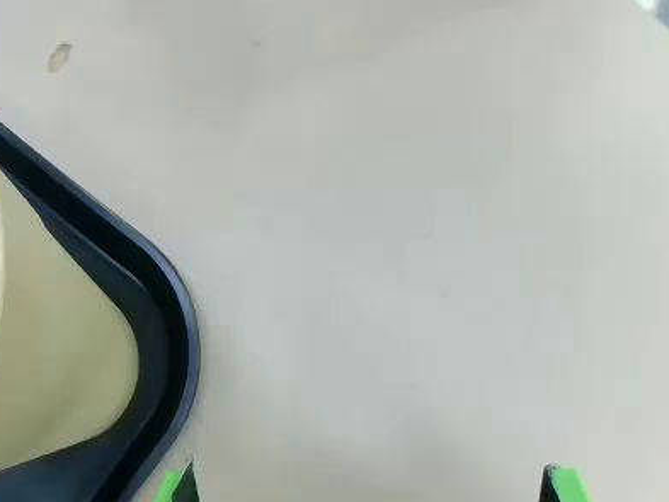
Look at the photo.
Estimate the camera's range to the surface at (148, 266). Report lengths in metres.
0.240 m.
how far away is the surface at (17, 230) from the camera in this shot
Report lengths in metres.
0.104 m.
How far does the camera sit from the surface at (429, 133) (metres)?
0.277 m.
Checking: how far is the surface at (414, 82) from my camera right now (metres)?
0.283 m.
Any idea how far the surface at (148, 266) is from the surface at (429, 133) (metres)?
0.136 m.
